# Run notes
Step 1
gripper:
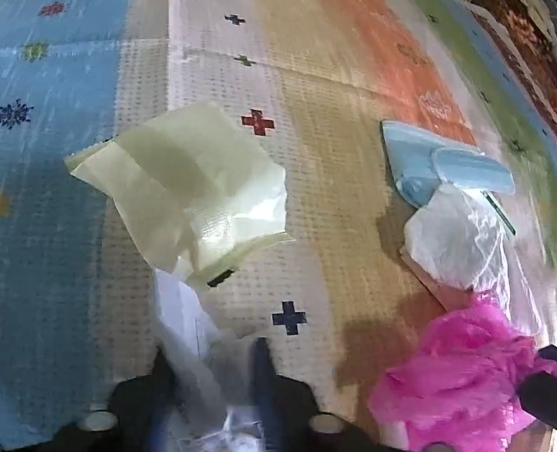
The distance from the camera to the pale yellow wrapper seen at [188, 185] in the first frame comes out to 0.133 meters.
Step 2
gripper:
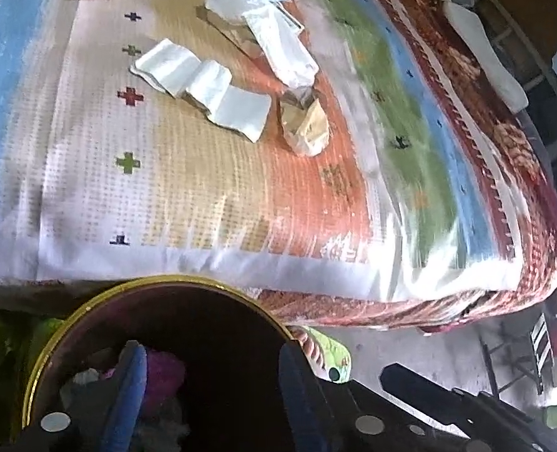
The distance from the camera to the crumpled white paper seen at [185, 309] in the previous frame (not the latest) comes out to 0.116 meters.
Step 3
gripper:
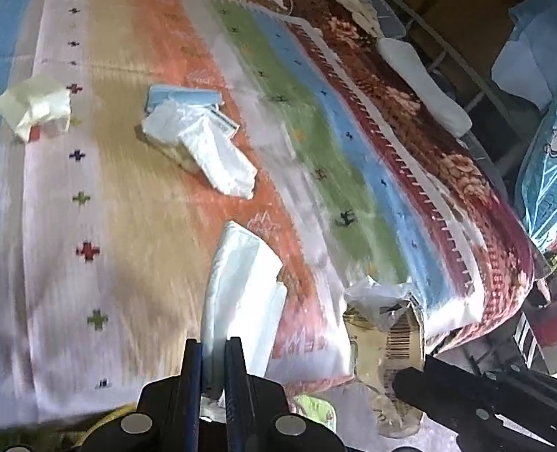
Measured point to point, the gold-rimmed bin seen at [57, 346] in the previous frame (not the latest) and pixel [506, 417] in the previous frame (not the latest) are 0.288 meters apart.
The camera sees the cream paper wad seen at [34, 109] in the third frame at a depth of 0.292 meters.
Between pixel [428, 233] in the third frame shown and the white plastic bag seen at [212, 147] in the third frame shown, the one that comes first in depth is the white plastic bag seen at [212, 147] in the third frame shown.
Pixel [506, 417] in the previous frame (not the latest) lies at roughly 0.166 meters from the camera.
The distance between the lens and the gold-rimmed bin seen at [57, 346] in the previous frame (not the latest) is 0.223 meters.
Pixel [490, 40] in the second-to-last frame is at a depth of 1.022 meters.
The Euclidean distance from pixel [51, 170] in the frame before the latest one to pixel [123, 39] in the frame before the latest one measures 0.151 meters.
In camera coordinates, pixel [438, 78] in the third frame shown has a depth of 1.124 meters.
